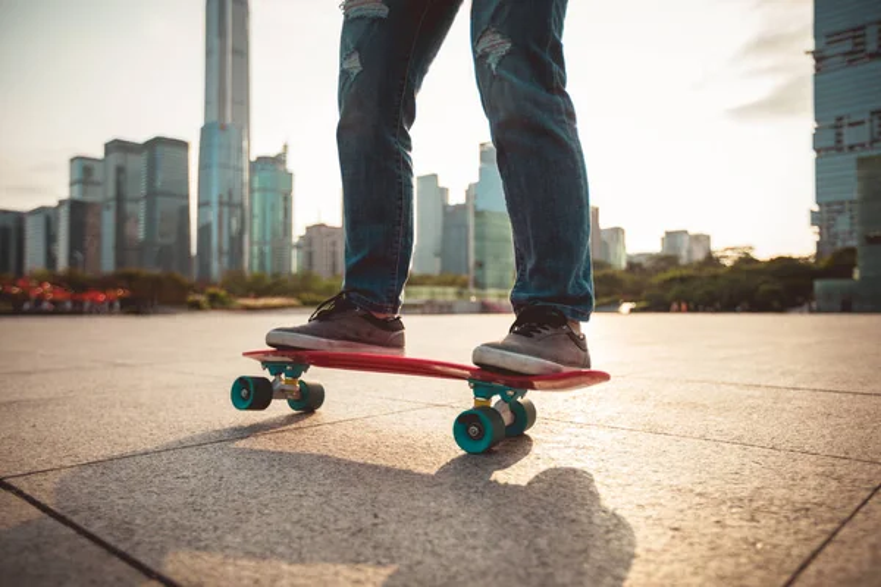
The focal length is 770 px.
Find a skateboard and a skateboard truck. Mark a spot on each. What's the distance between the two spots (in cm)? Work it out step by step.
Skateboard: at (466, 423), depth ≈ 99.9 cm
Skateboard truck: at (492, 417), depth ≈ 99.4 cm
Offset across the image ≈ 3.5 cm
Depth offset = 99.9 - 99.4 = 0.5 cm
Distance = √(offset across the image² + depth offset²) = √(3.5² + 0.5²) = 3.5 cm
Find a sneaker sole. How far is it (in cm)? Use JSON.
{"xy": [328, 344], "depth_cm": 118.5}
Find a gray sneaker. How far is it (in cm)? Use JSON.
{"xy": [342, 330], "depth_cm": 121.2}
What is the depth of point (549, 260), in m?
1.085
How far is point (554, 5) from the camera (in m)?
1.108
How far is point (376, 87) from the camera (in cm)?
123.1
